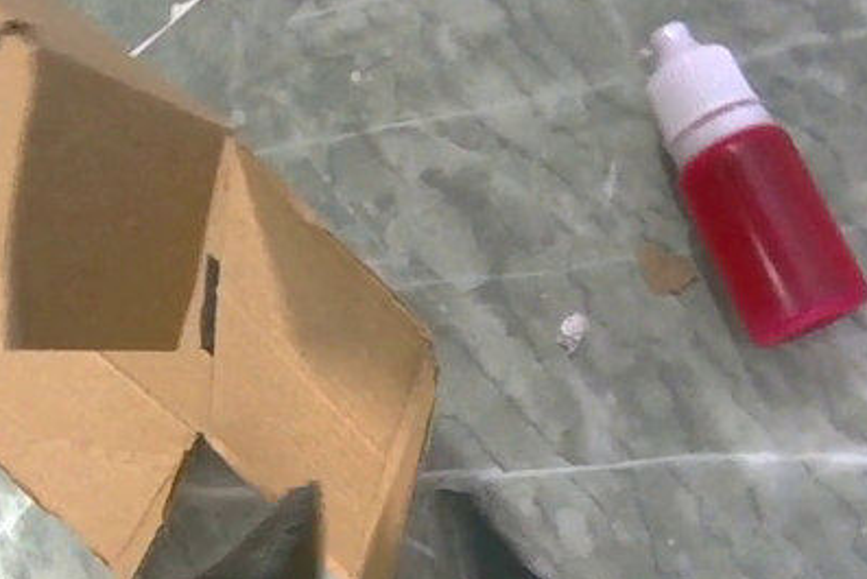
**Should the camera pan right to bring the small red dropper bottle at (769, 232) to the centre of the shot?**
yes

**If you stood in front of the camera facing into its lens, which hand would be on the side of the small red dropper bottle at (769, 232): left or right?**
left

